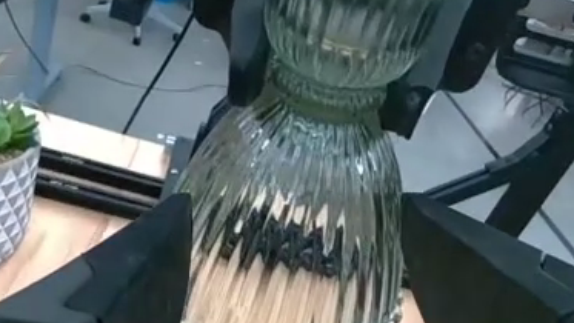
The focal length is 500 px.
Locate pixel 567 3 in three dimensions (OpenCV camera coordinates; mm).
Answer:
(84, -47, 151)

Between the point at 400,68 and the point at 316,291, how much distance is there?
48 millimetres

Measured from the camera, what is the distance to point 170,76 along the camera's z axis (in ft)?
10.09

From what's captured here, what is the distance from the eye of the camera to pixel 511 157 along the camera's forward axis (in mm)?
603

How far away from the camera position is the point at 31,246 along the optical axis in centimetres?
51.6

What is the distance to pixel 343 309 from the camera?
0.349 ft

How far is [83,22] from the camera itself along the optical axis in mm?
3257

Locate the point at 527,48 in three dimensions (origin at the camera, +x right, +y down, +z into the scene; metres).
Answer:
(0.082, -0.039, 0.173)

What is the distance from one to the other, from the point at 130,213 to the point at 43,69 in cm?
211.5

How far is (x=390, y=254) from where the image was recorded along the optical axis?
0.357 ft

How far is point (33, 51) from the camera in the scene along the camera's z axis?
2.36 meters

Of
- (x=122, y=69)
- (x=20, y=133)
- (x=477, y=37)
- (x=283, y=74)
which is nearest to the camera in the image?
(x=283, y=74)

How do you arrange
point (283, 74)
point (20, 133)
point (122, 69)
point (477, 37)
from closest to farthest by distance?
point (283, 74), point (477, 37), point (20, 133), point (122, 69)

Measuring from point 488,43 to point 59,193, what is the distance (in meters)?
0.55

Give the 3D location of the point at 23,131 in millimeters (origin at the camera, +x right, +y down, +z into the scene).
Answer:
(-249, -28, 453)

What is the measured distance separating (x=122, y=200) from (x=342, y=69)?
1.838 ft

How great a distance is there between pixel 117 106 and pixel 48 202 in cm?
206.6

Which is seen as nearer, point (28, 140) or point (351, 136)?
point (351, 136)

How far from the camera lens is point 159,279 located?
3.17 inches

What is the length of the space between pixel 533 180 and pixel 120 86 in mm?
2472

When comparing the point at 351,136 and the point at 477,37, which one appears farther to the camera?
the point at 477,37

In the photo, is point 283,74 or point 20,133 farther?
point 20,133

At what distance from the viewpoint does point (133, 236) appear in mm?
81
